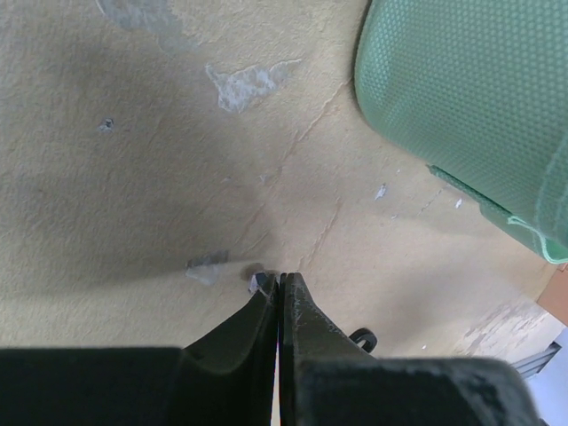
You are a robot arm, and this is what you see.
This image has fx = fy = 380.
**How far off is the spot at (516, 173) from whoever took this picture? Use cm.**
8.9 cm

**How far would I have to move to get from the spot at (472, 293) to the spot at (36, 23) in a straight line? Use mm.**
332 mm

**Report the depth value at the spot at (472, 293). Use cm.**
31.4 cm

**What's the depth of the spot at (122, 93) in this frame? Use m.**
0.101 m

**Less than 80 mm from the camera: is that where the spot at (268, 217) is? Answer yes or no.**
no

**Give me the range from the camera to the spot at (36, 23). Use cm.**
8.6 cm

